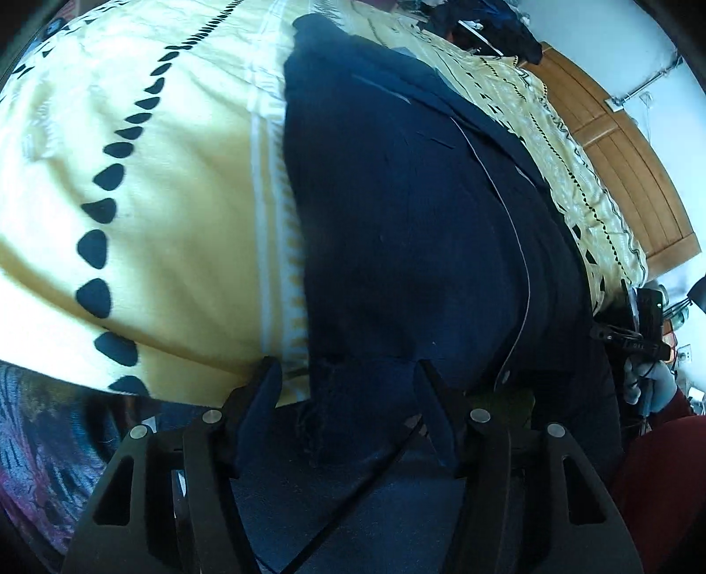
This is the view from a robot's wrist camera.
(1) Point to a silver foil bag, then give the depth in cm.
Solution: not found
